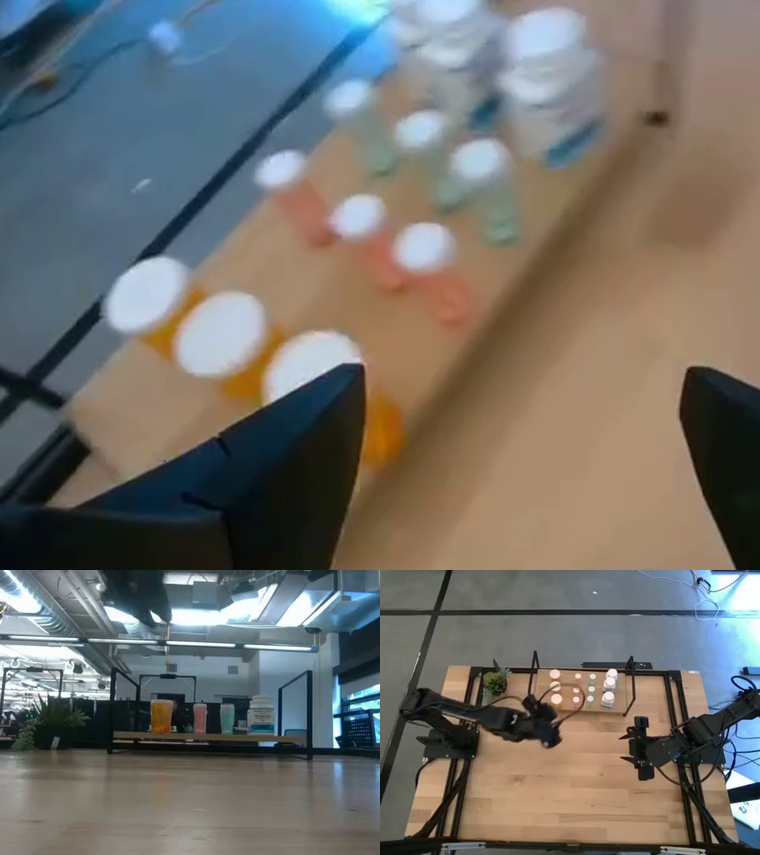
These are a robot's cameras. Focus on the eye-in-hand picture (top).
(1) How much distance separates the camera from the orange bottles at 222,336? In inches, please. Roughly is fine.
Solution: 12 inches
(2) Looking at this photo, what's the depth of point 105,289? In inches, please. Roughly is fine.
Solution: 74 inches
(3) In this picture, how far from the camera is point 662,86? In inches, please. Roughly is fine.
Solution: 17 inches
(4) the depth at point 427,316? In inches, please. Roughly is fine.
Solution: 14 inches
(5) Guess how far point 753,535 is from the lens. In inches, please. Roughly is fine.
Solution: 3 inches
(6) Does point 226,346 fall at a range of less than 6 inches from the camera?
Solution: no
